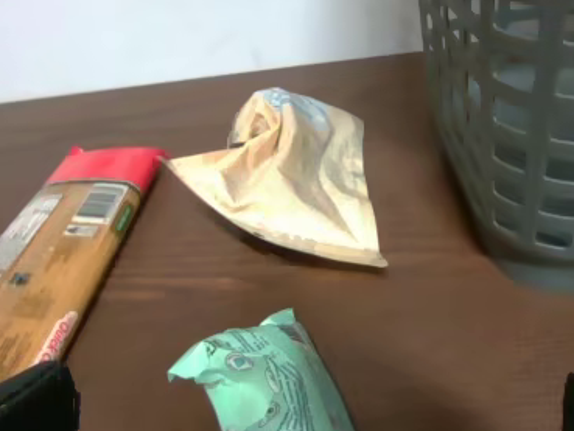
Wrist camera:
(1) quick check: the mint green packet at (276, 400) or the spot at (395, 381) closer to cam?
Solution: mint green packet at (276, 400)
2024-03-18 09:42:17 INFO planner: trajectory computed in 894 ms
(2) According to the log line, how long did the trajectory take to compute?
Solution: The trajectory took 894 ms to compute.
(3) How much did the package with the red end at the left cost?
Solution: Can't tell from the photo
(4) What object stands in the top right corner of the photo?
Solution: A grey slotted basket
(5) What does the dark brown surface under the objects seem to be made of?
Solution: Wood, or a wood-look material
